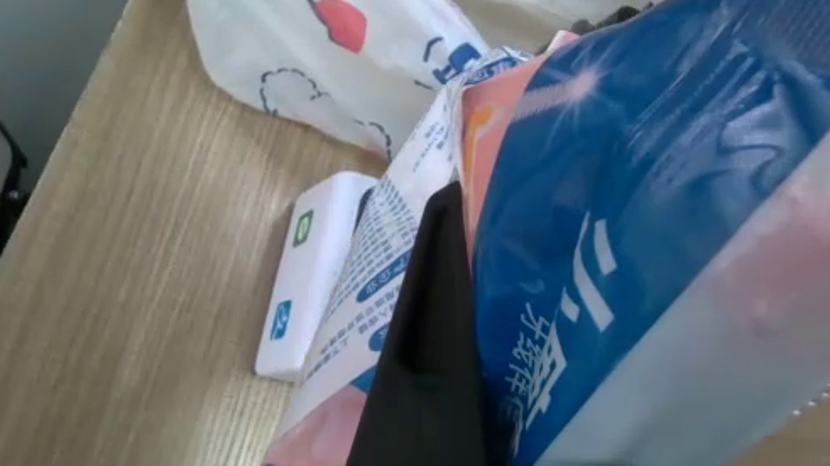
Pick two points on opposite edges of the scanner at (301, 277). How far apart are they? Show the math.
True size: about 9.7 cm
Opposite edges: (262, 374), (344, 171)
Apparent size = sqrt((344 - 262)^2 + (374 - 171)^2) = 219 px
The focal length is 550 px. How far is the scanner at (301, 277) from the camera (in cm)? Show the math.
Depth = focal length * true size / apparent size = 550 * 9.7 / 219 = 24.4 cm
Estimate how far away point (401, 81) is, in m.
0.253
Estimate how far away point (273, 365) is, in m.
0.232
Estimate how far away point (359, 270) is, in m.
0.131
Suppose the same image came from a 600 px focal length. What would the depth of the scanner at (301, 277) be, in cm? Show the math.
Depth = focal length * true size / apparent size = 600 * 9.7 / 219 = 26.6 cm
